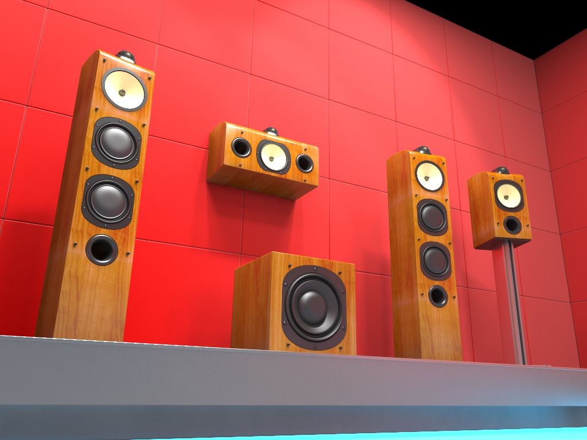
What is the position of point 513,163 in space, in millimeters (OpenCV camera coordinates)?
(1586, -407, 3667)

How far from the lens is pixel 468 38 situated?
3814 millimetres

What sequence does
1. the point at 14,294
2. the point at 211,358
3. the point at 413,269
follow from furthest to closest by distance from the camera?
1. the point at 413,269
2. the point at 14,294
3. the point at 211,358

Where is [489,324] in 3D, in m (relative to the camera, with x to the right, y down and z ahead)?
(1.20, 0.64, 3.11)

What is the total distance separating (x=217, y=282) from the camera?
7.64 feet

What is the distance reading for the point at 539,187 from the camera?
3743 mm

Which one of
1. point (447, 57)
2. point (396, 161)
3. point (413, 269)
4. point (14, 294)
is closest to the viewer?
point (14, 294)

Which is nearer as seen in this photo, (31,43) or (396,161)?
(31,43)

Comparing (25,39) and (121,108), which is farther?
(25,39)

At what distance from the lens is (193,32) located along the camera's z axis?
263 cm

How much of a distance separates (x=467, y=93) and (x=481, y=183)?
1.16 metres

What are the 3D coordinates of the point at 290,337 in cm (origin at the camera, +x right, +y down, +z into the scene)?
(-1, 40, 175)

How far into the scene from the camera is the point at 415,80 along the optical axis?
3.39 metres

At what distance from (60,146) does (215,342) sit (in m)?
1.07

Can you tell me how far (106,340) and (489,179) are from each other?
204cm

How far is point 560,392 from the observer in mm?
2080

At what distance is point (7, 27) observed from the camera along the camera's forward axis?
2.18m

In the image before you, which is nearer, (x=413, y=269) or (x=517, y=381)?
(x=517, y=381)

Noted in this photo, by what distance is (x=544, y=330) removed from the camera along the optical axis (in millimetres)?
3342

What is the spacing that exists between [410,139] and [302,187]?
1063 millimetres

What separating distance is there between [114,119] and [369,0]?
229cm

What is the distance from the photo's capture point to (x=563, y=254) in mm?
3659

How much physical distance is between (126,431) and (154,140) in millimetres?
1350
